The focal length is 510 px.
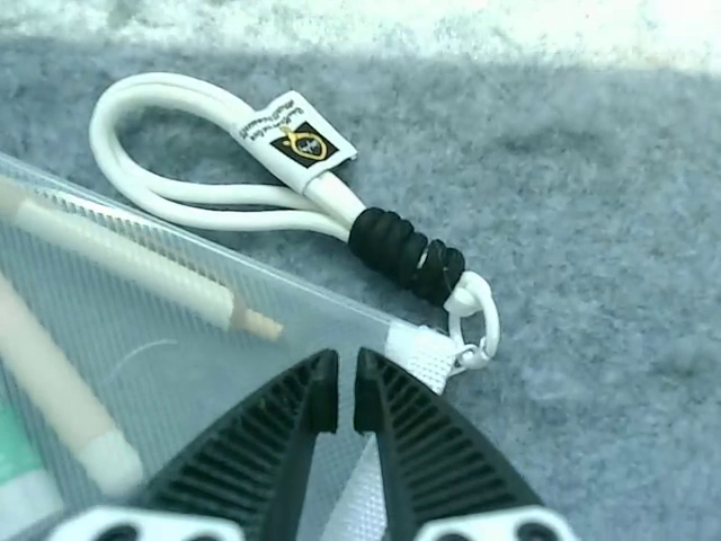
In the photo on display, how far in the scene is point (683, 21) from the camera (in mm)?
185

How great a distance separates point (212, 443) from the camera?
90mm

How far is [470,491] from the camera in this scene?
0.080m

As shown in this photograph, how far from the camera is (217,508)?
78mm

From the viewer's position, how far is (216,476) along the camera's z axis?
0.082 meters
